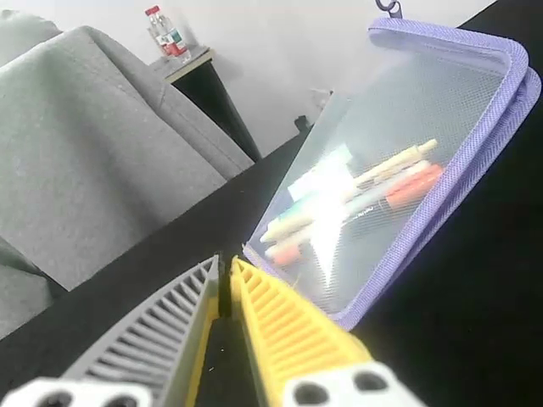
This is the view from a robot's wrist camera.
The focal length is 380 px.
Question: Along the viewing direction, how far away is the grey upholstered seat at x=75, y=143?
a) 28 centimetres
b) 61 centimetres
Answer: b

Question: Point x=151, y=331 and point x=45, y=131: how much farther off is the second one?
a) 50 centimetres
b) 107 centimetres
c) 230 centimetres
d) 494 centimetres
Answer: a

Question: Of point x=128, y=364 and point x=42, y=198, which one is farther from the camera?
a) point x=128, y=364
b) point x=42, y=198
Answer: b

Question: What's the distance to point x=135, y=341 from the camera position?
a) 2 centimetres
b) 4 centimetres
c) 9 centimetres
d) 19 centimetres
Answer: c

